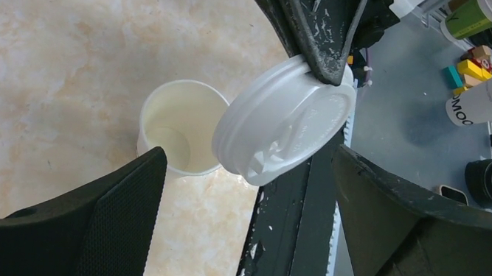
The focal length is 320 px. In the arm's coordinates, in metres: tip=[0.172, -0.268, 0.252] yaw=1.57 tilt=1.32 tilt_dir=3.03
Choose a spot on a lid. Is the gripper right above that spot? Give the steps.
Lid: at (285, 115)
Going straight down, the gripper lands at: (247, 154)
Offset right in the picture ≈ 0.011 m
Offset up in the picture ≈ 0.014 m
Picture right, in the arm's axes = (cos(yaw), sin(yaw)) = (cos(1.57), sin(1.57)) = (0.001, 1.000)
Picture up, in the arm's axes = (-sin(yaw), cos(yaw)) = (-1.000, 0.001)
Move = offset right · picture right + offset up · picture up = 0.011 · (0.001, 1.000) + 0.014 · (-1.000, 0.001) = (-0.014, 0.011) m
Target = tip + move = (0.172, -0.268) + (-0.014, 0.011) = (0.158, -0.257) m
Length of the move = √((-0.014)² + 0.011²) = 0.018 m
Lined up (within 0.02 m)? 0.018 < 0.02, so yes
